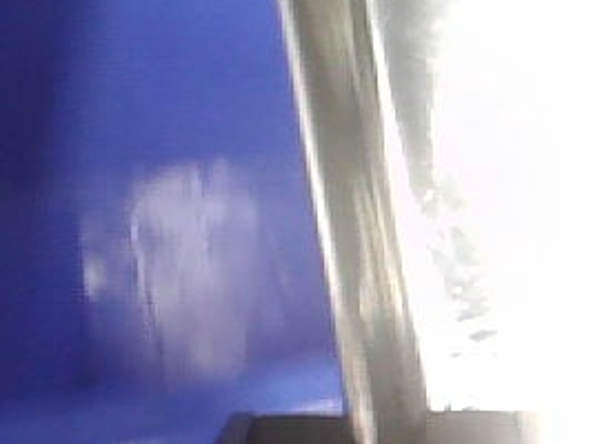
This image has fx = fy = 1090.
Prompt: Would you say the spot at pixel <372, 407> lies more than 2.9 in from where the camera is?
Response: Yes

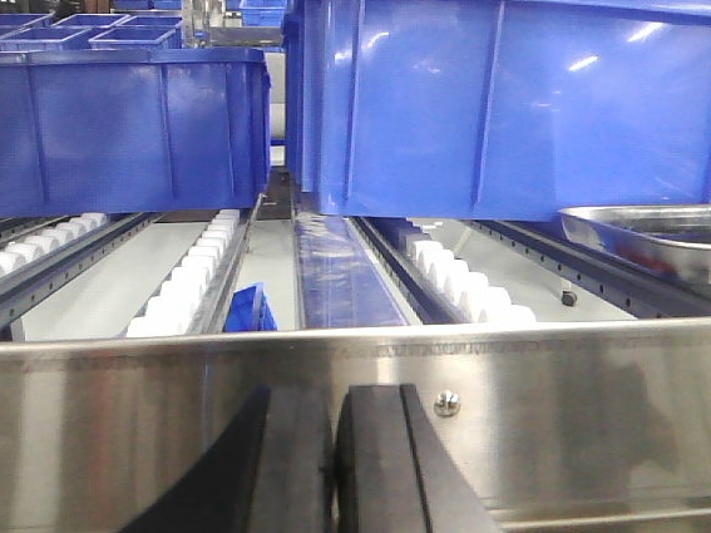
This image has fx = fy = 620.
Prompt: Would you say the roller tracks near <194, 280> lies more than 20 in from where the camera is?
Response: No

